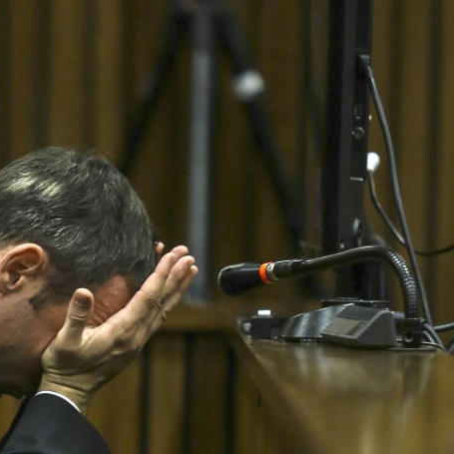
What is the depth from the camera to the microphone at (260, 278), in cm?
1159.2
